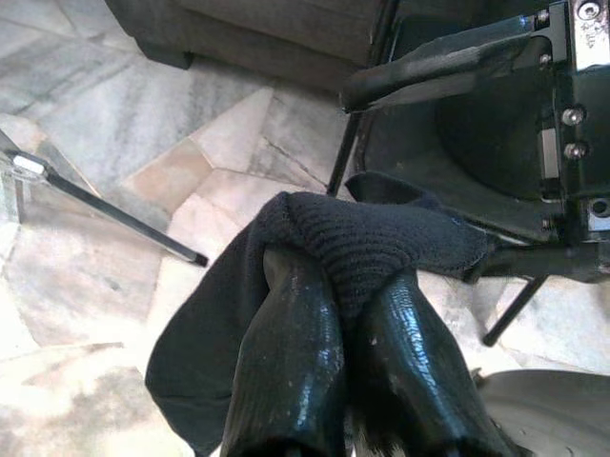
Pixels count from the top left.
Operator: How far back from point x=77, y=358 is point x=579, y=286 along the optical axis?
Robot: Around 10.5 cm
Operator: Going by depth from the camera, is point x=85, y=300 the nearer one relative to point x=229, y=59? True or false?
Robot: True
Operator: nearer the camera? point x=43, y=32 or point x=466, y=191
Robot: Point x=466, y=191
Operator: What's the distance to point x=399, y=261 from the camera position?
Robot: Around 7.0 cm
